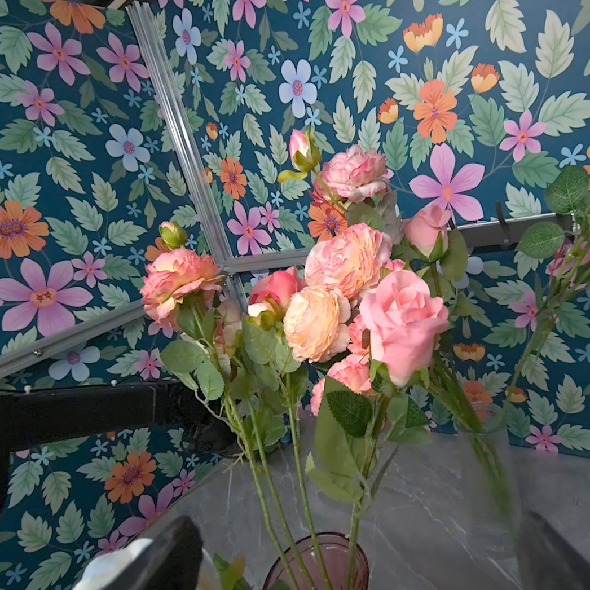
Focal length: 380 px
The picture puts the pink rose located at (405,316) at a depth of 0.219 meters.
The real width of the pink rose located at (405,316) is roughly 0.049 meters.
